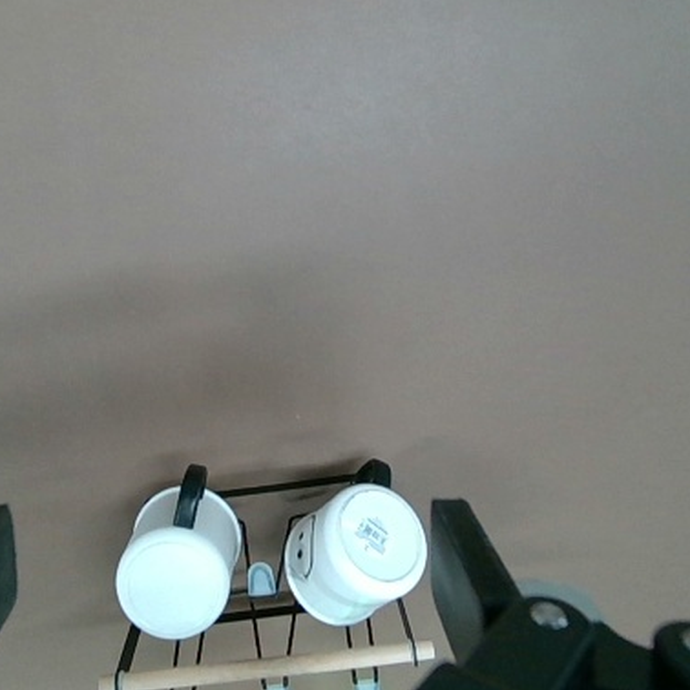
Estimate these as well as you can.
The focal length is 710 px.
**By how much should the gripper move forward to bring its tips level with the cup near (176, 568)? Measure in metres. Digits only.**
0.337

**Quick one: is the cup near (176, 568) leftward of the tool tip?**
yep

